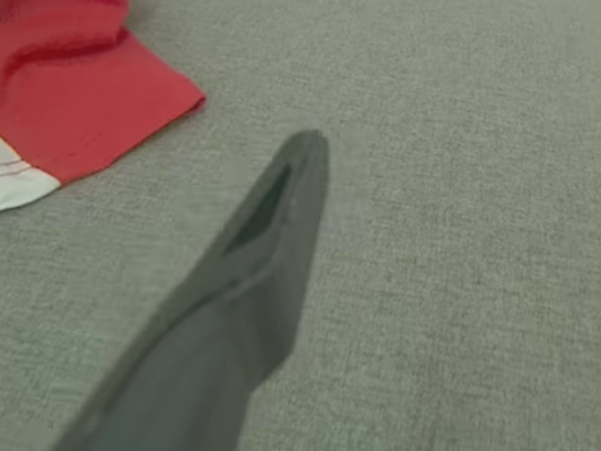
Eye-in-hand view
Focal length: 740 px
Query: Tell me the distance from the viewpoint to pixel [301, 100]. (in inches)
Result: That's 11.5 inches.
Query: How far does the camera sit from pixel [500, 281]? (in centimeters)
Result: Estimated at 22.9 centimeters.
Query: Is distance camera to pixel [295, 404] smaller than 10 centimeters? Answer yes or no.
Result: No.
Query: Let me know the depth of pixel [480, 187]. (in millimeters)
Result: Somewhere near 258 millimeters.
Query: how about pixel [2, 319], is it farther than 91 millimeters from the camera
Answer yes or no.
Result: Yes.
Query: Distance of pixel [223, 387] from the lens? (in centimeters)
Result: Pixel [223, 387] sits about 7.9 centimeters away.
